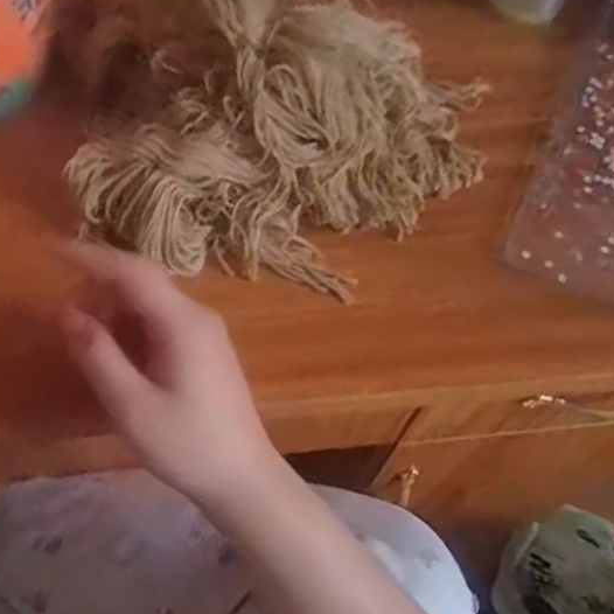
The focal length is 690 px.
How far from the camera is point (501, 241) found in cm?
46.4

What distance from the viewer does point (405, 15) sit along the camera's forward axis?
0.575 m

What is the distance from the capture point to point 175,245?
1.362 feet

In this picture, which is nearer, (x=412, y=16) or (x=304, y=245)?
(x=304, y=245)

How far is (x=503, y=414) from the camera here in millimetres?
553

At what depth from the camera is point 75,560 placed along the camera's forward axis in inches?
18.46

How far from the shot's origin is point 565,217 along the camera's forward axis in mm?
478

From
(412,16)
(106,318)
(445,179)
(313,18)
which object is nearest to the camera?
(106,318)

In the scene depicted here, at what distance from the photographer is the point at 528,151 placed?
0.513 metres

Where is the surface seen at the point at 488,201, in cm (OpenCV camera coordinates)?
(12.2, -7.1, 48.3)

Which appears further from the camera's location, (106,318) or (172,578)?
(172,578)

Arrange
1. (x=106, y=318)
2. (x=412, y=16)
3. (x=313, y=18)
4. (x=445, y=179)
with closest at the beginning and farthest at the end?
(x=106, y=318) < (x=313, y=18) < (x=445, y=179) < (x=412, y=16)

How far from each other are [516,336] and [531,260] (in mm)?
58

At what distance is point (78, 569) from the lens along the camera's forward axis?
46.7 cm

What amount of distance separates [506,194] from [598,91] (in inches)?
5.08

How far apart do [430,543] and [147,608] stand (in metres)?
0.191

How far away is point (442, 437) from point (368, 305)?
0.197m

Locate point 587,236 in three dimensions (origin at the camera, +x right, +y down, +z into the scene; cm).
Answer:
(18.2, -4.5, 46.9)

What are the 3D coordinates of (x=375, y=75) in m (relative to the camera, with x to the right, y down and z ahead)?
(0.041, -0.143, 0.439)

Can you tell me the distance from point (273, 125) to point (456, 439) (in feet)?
1.043

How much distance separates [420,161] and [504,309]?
0.117 m

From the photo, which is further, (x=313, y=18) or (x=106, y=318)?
(x=313, y=18)

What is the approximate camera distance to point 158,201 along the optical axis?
413mm
